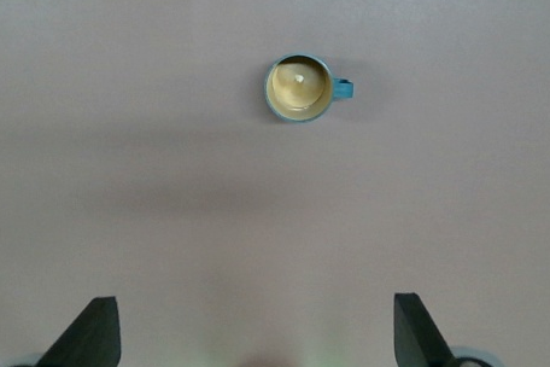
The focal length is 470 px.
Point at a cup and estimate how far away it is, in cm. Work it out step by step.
Pixel: (302, 88)
Opposite edges: (269, 106), (329, 70)
Apparent size = sqrt((329 - 269)^2 + (106 - 70)^2) = 70 px
Actual size: about 9.2 cm
Distance from the camera = focal length * actual size / apparent size = 470 * 9.2 / 70 = 61.8 cm
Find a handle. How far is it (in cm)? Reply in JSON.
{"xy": [341, 86], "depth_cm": 61.4}
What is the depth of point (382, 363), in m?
0.725
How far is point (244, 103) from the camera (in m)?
0.648
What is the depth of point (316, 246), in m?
0.689
